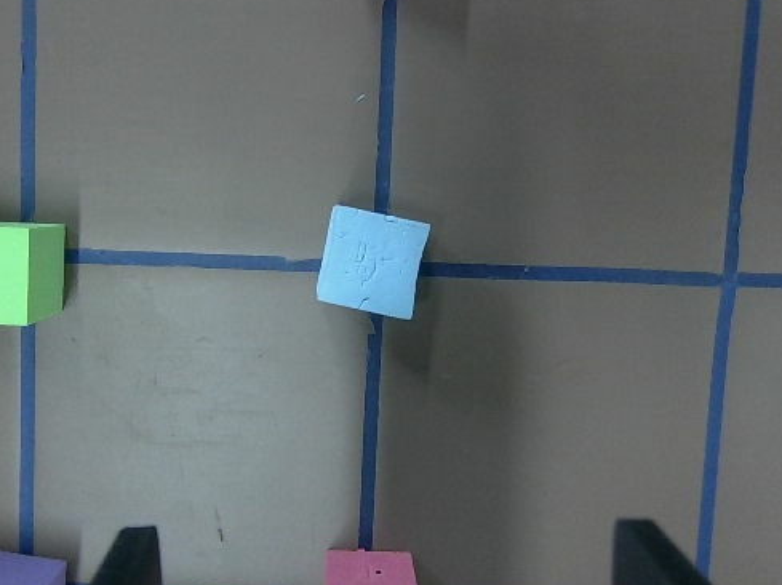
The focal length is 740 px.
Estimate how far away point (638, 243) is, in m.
0.51
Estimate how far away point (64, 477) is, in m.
0.53
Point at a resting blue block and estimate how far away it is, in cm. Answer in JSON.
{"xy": [375, 250], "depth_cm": 45.5}
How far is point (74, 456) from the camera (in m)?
0.52
